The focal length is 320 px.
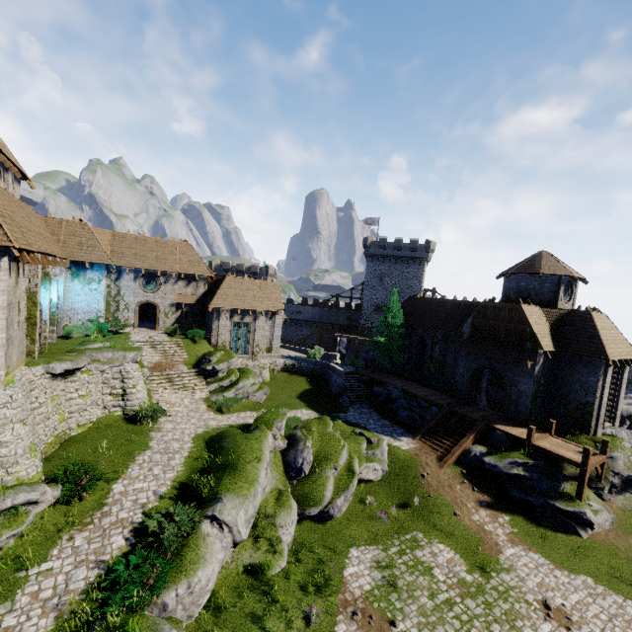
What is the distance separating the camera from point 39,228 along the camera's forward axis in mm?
20531

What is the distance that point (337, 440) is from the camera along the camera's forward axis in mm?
20969

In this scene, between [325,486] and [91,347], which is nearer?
[325,486]

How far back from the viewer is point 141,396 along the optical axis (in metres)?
20.8

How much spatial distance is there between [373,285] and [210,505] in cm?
4587

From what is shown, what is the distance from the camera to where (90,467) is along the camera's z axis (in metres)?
14.0

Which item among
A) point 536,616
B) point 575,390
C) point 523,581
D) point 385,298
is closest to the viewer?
point 536,616

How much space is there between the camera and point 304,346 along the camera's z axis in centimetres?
5809

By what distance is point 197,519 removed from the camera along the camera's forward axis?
503 inches

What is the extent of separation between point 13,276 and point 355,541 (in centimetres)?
2035

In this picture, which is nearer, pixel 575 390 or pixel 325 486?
pixel 325 486

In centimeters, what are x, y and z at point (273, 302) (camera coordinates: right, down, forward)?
(-513, -159, 3775)

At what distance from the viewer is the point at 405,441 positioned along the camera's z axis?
23.7 meters

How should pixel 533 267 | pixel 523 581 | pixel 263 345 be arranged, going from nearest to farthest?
1. pixel 523 581
2. pixel 533 267
3. pixel 263 345

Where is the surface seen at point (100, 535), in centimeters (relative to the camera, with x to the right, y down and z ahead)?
(-812, 827, 1190)

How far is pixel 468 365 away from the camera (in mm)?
27562

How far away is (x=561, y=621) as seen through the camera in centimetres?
1298

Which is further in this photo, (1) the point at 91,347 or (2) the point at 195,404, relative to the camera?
(2) the point at 195,404

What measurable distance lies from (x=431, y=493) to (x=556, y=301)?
1867cm

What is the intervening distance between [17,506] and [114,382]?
9.09 m

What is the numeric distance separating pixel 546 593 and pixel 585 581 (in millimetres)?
2677

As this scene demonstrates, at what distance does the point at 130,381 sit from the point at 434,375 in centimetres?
2802

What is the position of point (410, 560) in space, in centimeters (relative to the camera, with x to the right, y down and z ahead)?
(455, 1179, 1525)
